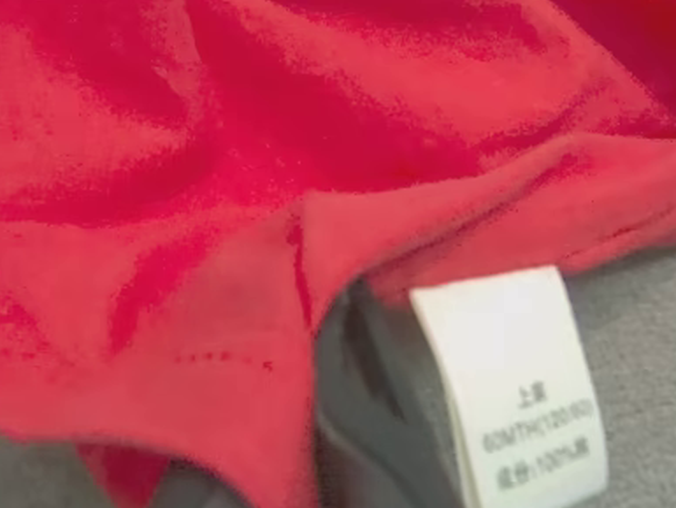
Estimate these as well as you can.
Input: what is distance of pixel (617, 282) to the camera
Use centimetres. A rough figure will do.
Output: 17 centimeters
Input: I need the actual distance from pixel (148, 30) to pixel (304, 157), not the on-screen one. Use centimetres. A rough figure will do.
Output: 3 centimeters
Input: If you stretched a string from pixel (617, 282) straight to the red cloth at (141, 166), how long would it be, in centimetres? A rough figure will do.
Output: 10 centimeters
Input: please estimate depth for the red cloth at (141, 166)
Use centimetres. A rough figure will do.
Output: 14 centimeters
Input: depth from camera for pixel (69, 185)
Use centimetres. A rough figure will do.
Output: 13 centimeters
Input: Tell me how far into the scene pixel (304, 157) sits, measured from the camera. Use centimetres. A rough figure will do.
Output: 15 centimeters
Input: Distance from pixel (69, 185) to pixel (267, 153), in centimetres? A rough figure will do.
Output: 4 centimeters
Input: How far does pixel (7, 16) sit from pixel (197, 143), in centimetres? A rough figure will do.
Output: 4 centimeters
